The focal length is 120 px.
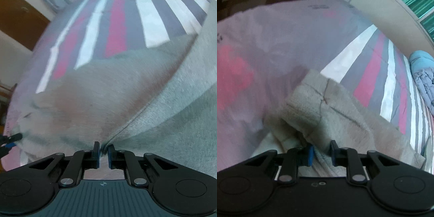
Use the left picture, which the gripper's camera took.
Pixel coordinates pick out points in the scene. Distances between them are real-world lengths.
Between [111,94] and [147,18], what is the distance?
265 mm

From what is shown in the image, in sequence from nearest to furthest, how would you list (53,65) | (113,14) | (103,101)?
(103,101) < (113,14) < (53,65)

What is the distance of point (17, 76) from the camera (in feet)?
5.737

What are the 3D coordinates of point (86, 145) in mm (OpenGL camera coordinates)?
(-32, -54, -174)

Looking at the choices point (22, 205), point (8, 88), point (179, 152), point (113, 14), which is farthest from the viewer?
point (8, 88)

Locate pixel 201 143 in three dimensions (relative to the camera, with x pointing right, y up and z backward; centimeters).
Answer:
(11.6, -4.0, -11.8)

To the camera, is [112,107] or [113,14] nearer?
[112,107]

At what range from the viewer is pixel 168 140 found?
139 mm

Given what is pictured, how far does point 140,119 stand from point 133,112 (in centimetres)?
1.7

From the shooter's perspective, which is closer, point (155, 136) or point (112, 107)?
point (155, 136)

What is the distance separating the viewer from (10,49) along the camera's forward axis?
154.0cm

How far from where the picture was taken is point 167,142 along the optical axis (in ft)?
0.455

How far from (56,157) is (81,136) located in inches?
4.17

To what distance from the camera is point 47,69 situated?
42.9 centimetres

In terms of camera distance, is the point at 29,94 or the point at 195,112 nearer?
the point at 195,112

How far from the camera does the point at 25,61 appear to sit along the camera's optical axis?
1868 millimetres

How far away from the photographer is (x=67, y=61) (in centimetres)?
36.7

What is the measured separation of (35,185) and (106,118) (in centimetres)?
14.0

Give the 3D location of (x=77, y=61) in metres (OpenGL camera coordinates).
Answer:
(-0.087, 0.136, -0.334)

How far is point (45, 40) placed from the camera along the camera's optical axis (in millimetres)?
628

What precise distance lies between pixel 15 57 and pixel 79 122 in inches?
95.44

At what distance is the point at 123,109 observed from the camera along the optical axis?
173 mm

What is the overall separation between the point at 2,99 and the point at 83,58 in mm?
2021
